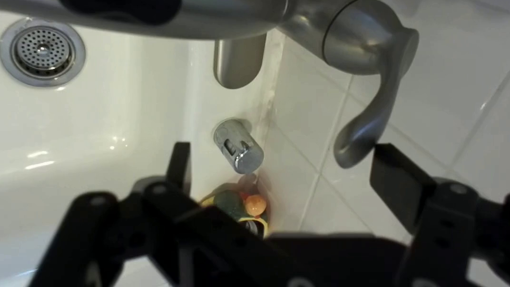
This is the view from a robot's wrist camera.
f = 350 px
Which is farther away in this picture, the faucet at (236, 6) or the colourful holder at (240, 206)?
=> the colourful holder
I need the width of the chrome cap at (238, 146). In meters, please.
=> about 0.04 meters
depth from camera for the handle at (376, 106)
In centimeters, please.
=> about 17 centimeters
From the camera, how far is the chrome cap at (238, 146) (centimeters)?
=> about 43 centimeters
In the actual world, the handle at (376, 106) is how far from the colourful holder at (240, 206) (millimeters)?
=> about 363 millimeters
